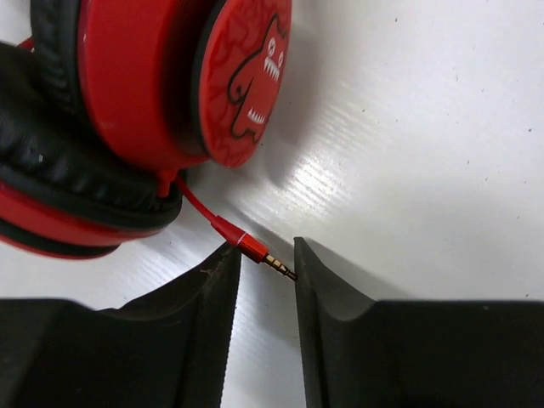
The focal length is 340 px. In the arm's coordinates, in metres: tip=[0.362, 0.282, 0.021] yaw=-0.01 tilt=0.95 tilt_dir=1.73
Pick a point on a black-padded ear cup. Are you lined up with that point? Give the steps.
Black-padded ear cup: pixel (55, 161)
Going straight down, the gripper lands at: (266, 244)
Offset right in the image ≈ -0.037 m
Offset up in the image ≈ 0.027 m
Image right, in the arm's axes = (cos(yaw), sin(yaw)) = (cos(-0.01), sin(-0.01)) = (1.000, -0.010)
Image up, in the arm's axes = (-sin(yaw), cos(yaw)) = (0.010, 1.000)
Move = offset right × image right + offset up × image up = -0.037 × (1.000, -0.010) + 0.027 × (0.010, 1.000) = (-0.037, 0.027) m
Target = tip + move = (0.362, 0.282) + (-0.037, 0.027) = (0.325, 0.309) m
Length of the move = √((-0.037)² + 0.027²) = 0.046 m
Lined up (within 0.02 m)? 0.046 ≥ 0.02, so no
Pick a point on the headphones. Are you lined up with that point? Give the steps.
Headphones: pixel (134, 91)
Going straight down, the gripper lands at: (266, 244)
Offset right in the image ≈ -0.015 m
Offset up in the image ≈ 0.044 m
Image right, in the arm's axes = (cos(yaw), sin(yaw)) = (cos(-0.01), sin(-0.01)) = (1.000, -0.010)
Image up, in the arm's axes = (-sin(yaw), cos(yaw)) = (0.010, 1.000)
Move = offset right × image right + offset up × image up = -0.015 × (1.000, -0.010) + 0.044 × (0.010, 1.000) = (-0.015, 0.044) m
Target = tip + move = (0.362, 0.282) + (-0.015, 0.044) = (0.347, 0.326) m
Length of the move = √((-0.015)² + 0.044²) = 0.046 m
Lined up (within 0.02 m)? 0.046 ≥ 0.02, so no
